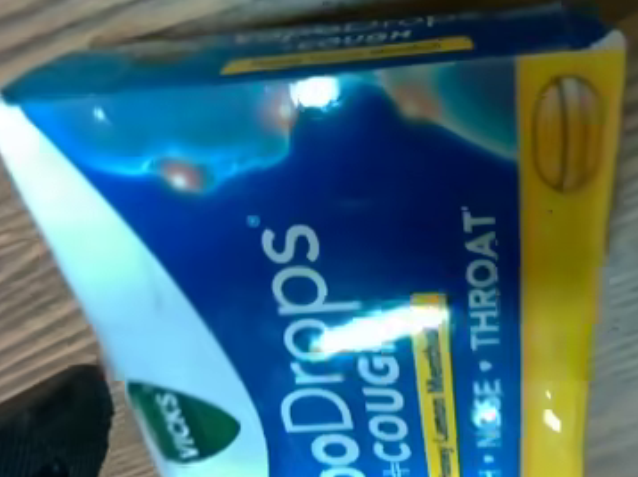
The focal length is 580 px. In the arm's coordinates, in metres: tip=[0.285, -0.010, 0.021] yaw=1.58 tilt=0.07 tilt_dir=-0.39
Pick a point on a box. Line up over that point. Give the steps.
Box: at (316, 191)
Where the gripper would land: (375, 398)
Error right in the image ≈ -0.008 m
Error up in the image ≈ 0.039 m
Image right, in the arm's axes = (cos(yaw), sin(yaw)) = (cos(1.58), sin(1.58)) = (-0.009, 1.000)
Image up, in the arm's axes = (-sin(yaw), cos(yaw)) = (-1.000, -0.009)
Move = error right × image right + error up × image up = -0.008 × (-0.009, 1.000) + 0.039 × (-1.000, -0.009) = (-0.039, -0.008) m
New position = tip + move = (0.285, -0.010) + (-0.039, -0.008) = (0.246, -0.018) m
Distance to move = √((-0.039)² + (-0.008)²) = 0.040 m
Already lined up (within 0.02 m)? 0.040 ≥ 0.02, so no
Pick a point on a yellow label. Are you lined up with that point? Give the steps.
Yellow label: at (430, 340)
Where the gripper would land: (375, 398)
Error right in the image ≈ 0.008 m
Error up in the image ≈ 0.016 m
Image right, in the arm's axes = (cos(yaw), sin(yaw)) = (cos(1.58), sin(1.58)) = (-0.009, 1.000)
Image up, in the arm's axes = (-sin(yaw), cos(yaw)) = (-1.000, -0.009)
Move = error right × image right + error up × image up = 0.008 × (-0.009, 1.000) + 0.016 × (-1.000, -0.009) = (-0.016, 0.008) m
New position = tip + move = (0.285, -0.010) + (-0.016, 0.008) = (0.269, -0.002) m
Distance to move = √((-0.016)² + 0.008²) = 0.018 m
Lined up (within 0.02 m)? 0.018 < 0.02, so yes
